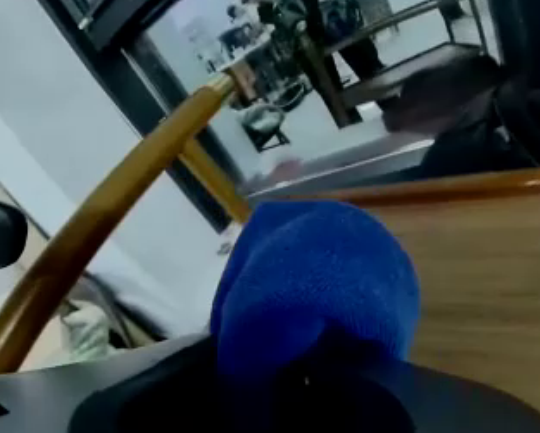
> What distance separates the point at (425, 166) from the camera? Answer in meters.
0.493 m
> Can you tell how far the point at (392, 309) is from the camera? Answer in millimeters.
79 mm
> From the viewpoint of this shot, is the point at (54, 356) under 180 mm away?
nope
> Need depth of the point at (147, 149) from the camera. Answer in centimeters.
16.5 cm
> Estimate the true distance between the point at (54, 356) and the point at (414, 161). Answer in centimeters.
94.6 cm
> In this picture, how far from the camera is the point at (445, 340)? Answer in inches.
4.7 in
